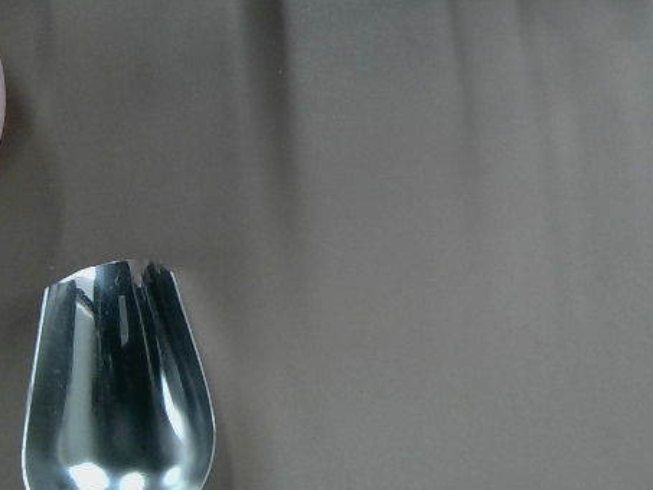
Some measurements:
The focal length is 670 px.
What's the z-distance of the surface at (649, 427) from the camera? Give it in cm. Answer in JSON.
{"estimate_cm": 37}
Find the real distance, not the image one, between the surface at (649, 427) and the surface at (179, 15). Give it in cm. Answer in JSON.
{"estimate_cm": 37}
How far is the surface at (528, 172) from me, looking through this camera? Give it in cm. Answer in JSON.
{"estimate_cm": 39}
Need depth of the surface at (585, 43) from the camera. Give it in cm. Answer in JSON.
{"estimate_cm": 39}
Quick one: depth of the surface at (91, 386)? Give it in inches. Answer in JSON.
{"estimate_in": 14}
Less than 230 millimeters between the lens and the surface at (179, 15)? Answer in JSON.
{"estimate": false}
